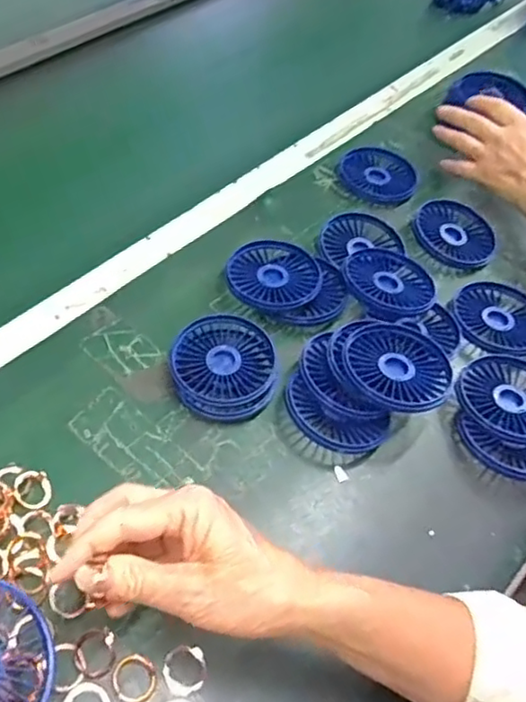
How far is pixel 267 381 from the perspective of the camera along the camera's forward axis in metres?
0.522

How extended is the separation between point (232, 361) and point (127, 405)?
9.6 centimetres

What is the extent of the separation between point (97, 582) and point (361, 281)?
374 millimetres

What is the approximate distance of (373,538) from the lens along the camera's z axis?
488 millimetres

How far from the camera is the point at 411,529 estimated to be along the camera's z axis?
50.0 cm

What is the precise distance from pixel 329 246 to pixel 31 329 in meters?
0.302

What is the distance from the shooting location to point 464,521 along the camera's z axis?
1.675ft

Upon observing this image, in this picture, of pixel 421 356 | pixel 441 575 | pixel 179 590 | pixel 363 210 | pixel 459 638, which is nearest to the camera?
pixel 179 590

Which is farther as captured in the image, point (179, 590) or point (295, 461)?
point (295, 461)

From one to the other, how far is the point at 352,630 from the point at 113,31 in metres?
0.862

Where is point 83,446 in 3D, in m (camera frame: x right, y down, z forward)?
(-0.142, 0.075, 0.483)

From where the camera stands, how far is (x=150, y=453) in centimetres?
49.0

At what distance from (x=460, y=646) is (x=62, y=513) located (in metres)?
0.264

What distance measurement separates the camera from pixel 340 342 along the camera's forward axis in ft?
1.779

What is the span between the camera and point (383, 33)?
1071mm

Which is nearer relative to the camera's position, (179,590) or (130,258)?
(179,590)

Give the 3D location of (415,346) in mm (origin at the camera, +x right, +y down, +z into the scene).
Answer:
(127, -4, 556)

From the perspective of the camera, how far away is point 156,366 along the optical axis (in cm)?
53.4

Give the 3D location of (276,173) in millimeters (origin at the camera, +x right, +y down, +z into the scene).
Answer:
(13, -198, 709)

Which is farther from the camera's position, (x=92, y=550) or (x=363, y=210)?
(x=363, y=210)

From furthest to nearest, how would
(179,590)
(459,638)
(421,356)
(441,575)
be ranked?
1. (421,356)
2. (441,575)
3. (459,638)
4. (179,590)

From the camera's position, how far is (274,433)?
520 millimetres

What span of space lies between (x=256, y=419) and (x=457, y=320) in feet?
0.719
